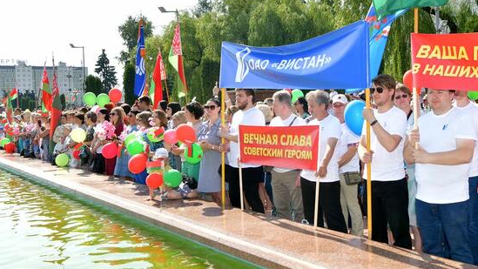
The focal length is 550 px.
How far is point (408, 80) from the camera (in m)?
7.60
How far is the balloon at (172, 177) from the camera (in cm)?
897.7
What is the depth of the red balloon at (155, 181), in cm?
889.1
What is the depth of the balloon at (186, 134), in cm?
853.9
